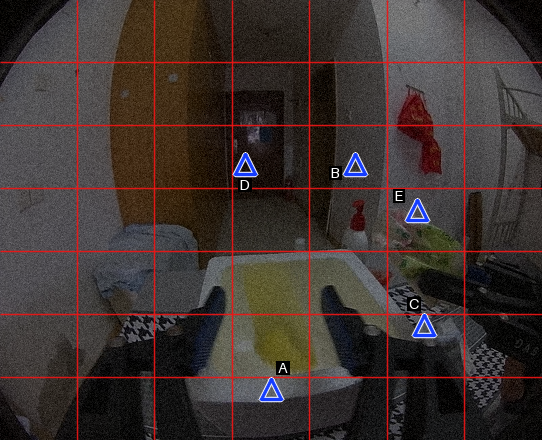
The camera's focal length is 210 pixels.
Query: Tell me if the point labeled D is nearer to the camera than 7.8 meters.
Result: yes
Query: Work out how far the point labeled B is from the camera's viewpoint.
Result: 1.59 meters
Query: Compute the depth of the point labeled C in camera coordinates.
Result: 0.28 meters
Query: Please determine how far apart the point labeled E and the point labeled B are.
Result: 0.66 meters
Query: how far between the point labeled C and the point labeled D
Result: 3.73 meters
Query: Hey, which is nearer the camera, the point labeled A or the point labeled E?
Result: the point labeled A
